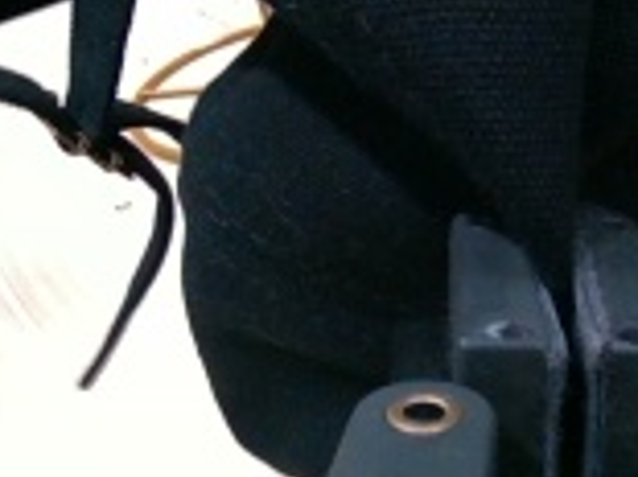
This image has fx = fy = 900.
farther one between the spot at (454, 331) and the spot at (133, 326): The spot at (133, 326)
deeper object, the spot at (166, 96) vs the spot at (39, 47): The spot at (39, 47)
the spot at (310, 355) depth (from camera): 13.7 centimetres
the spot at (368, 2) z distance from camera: 8.6 centimetres
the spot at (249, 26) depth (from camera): 54.7 centimetres
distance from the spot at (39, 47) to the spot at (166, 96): 15.6 centimetres
